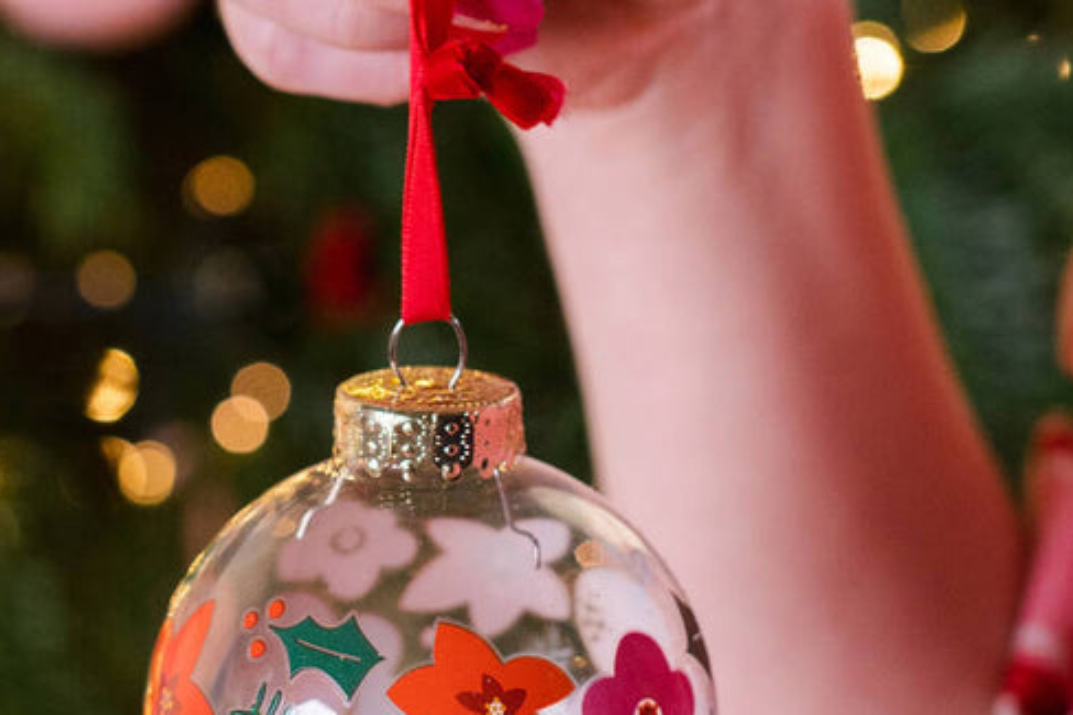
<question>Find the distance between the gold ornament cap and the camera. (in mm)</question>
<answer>364</answer>
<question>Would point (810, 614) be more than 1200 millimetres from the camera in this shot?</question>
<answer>No.</answer>
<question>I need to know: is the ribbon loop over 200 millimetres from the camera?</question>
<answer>Yes.</answer>
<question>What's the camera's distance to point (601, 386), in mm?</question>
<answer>497</answer>
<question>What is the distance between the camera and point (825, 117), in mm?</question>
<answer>468</answer>
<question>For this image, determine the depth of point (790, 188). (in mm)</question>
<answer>470</answer>
